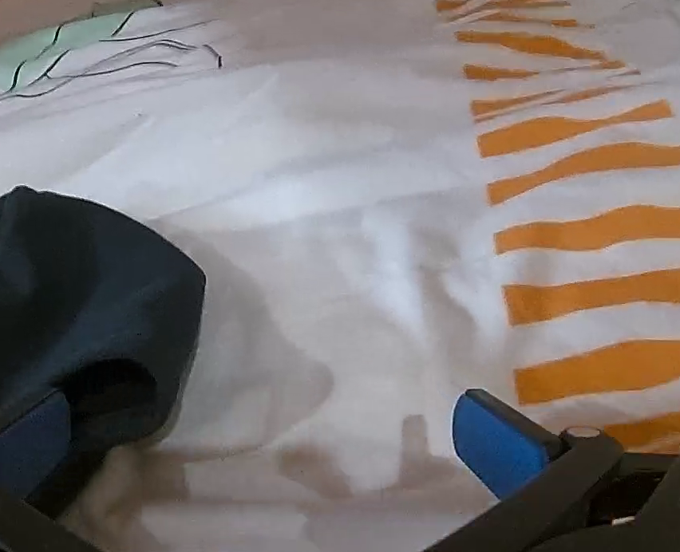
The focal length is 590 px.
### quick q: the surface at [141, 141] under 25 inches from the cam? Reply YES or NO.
YES.

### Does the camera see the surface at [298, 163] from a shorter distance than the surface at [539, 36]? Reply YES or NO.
YES.

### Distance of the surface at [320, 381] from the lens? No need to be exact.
7 inches.

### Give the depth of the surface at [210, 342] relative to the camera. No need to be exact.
8 inches.

